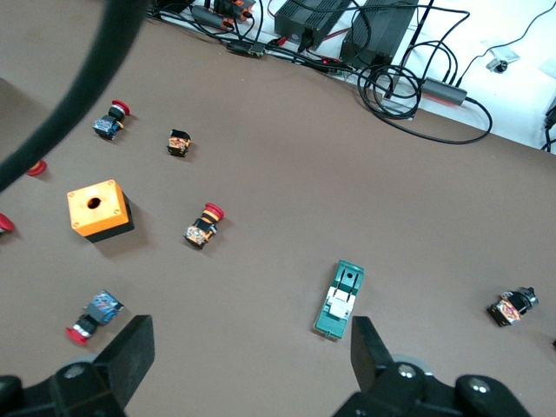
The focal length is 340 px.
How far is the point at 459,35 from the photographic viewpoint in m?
0.881

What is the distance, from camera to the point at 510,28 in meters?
0.898

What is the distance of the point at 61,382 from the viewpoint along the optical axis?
10.1 cm

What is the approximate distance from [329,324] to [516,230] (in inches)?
15.96

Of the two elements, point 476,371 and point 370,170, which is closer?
point 476,371

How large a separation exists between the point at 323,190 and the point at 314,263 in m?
0.148

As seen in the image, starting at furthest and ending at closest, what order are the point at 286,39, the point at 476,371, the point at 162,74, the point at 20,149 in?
the point at 286,39
the point at 162,74
the point at 476,371
the point at 20,149

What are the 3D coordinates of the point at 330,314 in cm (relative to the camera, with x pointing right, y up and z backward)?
(7.7, -15.6, -51.5)

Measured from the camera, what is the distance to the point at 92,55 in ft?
0.293

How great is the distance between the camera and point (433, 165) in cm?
68.3

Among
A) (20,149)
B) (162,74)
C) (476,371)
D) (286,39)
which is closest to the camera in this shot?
(20,149)

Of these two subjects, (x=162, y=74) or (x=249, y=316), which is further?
(x=162, y=74)

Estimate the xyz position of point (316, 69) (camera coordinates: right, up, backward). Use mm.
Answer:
(86, 340, -795)

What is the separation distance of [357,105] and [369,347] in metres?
0.704

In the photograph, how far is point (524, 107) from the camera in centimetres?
77.3

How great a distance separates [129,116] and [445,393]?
768mm

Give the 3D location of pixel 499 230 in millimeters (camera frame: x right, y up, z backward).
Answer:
(407, -34, -622)

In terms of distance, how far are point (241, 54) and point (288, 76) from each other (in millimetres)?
134

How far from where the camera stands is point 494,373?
0.513 m

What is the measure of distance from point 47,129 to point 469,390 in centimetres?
15.2

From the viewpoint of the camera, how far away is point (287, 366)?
0.512 m

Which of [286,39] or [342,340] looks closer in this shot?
[342,340]

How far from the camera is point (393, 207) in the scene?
63.9cm
